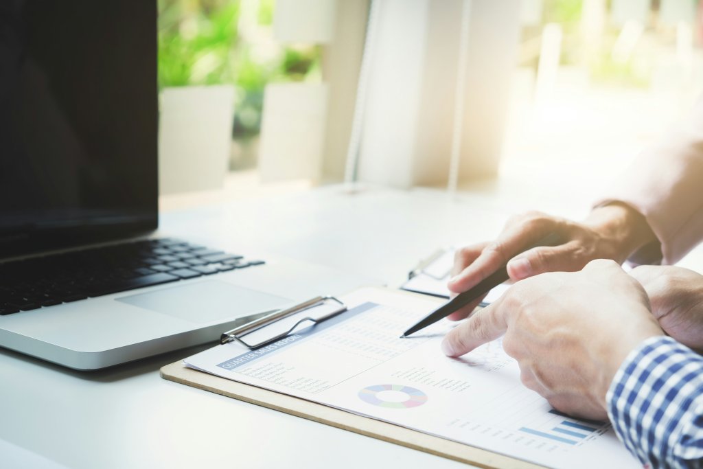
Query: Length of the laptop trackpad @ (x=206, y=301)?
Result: Probably 116 mm.
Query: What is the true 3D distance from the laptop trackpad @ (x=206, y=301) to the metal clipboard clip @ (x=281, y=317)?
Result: Close to 61 mm.
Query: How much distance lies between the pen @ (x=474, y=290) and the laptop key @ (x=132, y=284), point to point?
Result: Looks like 229 mm.
